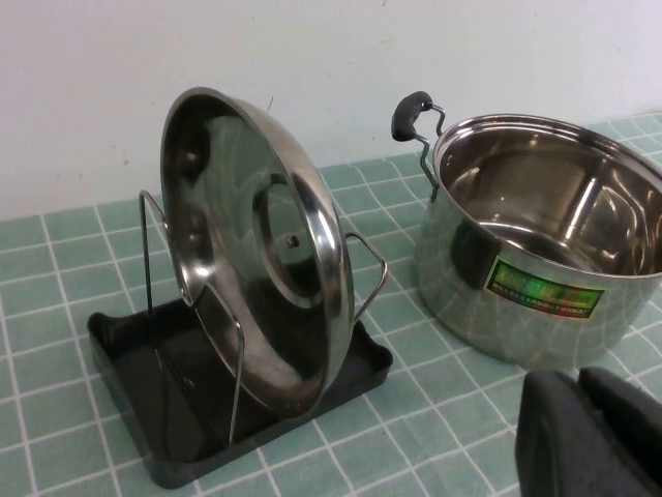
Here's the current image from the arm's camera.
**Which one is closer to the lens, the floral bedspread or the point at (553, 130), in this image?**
I don't see a floral bedspread.

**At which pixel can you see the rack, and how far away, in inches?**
(134, 434), 18 inches

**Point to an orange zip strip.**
I'd need a view that shows the orange zip strip, and this one doesn't.

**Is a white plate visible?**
no

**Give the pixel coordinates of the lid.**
(248, 259)

